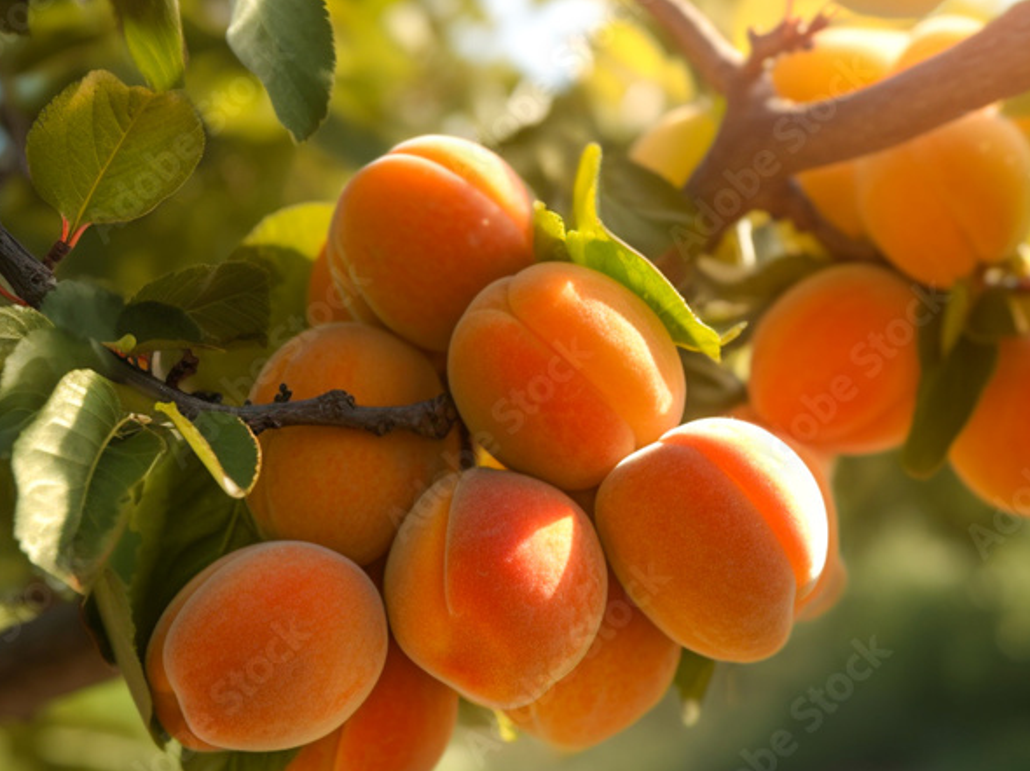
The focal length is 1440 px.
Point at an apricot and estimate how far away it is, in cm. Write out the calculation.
Pixel: (266, 649)
Edges: (154, 707), (377, 592)
Span in the image = √((377 - 154)² + (707 - 592)²) = 251 px
True span ≈ 4.8 cm
Depth = focal length × true span / span in the image = 1440 × 4.8 / 251 = 27.5 cm
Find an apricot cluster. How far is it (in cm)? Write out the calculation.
Pixel: (482, 508)
Edges: (184, 743), (880, 272)
Span in the image = √((880 - 184)² + (743 - 272)²) = 840 px
True span ≈ 17.2 cm
Depth = focal length × true span / span in the image = 1440 × 17.2 / 840 = 29.5 cm
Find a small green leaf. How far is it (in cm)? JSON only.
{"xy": [269, 11], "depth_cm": 33.2}
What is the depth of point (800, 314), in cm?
38.0
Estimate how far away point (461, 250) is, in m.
0.309
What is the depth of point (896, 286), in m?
0.394
